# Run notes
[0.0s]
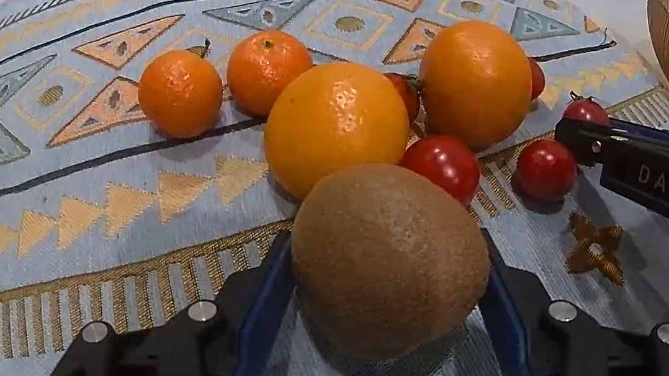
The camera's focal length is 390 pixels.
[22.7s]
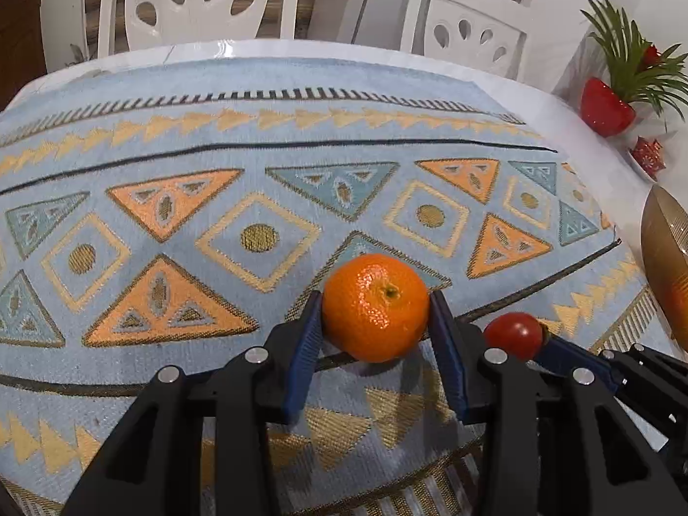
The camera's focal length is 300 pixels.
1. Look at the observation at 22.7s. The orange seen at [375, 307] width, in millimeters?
40
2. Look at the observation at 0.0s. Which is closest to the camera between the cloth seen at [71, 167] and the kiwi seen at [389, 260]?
kiwi
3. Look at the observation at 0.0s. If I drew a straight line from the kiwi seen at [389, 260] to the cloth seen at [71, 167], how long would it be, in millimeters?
166
